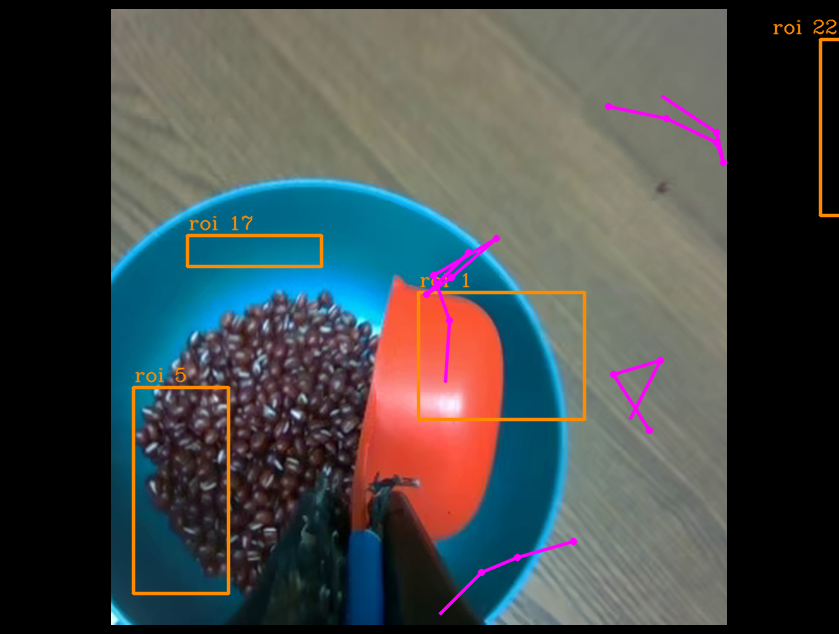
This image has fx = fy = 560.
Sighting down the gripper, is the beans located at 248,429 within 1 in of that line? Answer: No.
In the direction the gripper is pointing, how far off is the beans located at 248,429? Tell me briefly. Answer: Roughly 4.2 in.
